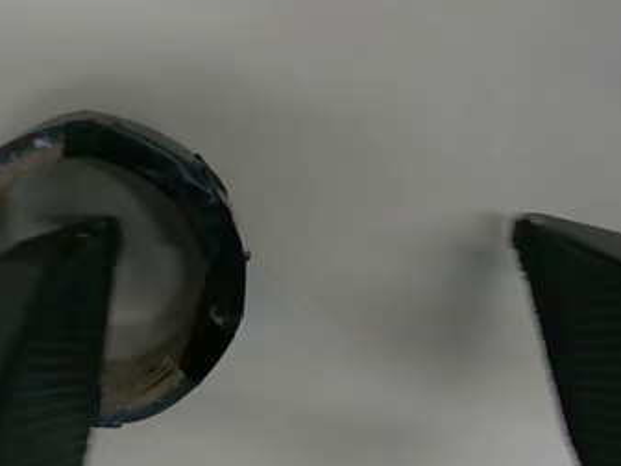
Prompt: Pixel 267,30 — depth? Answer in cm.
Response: 10.0 cm.

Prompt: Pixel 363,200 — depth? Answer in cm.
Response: 10.8 cm.

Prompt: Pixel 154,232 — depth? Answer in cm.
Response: 10.5 cm.

